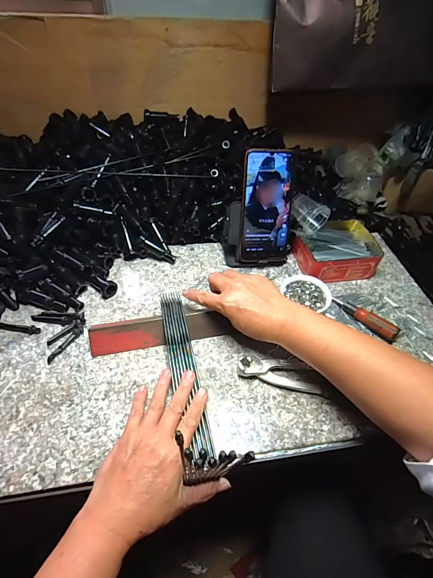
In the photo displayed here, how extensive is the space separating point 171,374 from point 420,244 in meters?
0.526

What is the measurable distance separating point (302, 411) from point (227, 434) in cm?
9.4

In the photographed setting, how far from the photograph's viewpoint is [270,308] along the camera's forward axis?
0.394 meters

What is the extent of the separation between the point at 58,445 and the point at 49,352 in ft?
0.402

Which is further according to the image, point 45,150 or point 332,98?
point 332,98

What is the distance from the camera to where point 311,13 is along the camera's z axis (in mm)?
512

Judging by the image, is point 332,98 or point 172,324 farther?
point 332,98

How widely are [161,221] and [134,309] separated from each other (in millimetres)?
171

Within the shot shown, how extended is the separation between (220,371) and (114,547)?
0.670 feet

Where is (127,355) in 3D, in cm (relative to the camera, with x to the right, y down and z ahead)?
(-11.7, 8.7, 43.1)

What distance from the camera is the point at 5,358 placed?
0.420m

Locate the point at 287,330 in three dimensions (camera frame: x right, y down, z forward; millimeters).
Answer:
(82, 47, 378)

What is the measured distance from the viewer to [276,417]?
0.386 metres

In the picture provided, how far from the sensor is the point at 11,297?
46.8 centimetres

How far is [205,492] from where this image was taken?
0.334 meters

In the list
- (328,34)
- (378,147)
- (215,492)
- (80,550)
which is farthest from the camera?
(378,147)

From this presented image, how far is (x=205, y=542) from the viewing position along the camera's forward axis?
2.855ft

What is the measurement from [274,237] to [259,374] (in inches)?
8.89

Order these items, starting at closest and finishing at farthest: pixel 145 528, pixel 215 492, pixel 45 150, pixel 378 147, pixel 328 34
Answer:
pixel 145 528
pixel 215 492
pixel 328 34
pixel 45 150
pixel 378 147

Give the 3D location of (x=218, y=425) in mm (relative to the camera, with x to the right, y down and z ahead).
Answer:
(2, 155, 375)

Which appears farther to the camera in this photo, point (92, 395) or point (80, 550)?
point (92, 395)

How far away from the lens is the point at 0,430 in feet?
1.185

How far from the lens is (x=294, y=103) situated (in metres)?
0.847
